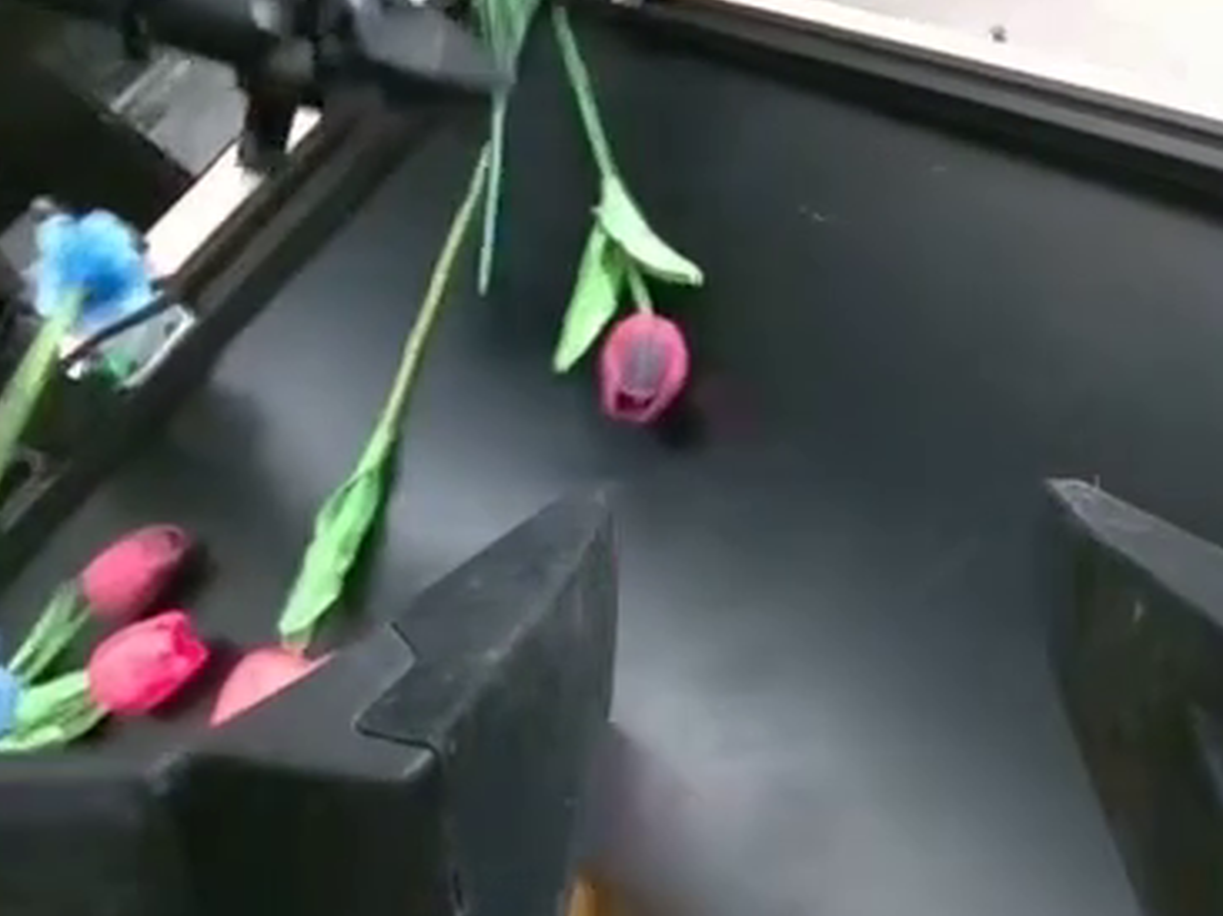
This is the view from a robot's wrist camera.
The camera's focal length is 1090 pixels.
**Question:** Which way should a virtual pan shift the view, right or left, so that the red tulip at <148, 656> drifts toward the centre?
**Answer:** Left

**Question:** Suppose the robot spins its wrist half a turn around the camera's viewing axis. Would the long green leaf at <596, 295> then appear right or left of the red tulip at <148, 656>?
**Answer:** Left

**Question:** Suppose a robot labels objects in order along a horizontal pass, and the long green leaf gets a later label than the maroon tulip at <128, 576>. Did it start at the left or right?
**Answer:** Left

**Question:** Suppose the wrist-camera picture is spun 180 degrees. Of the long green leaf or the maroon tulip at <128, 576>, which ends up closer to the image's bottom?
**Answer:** The long green leaf

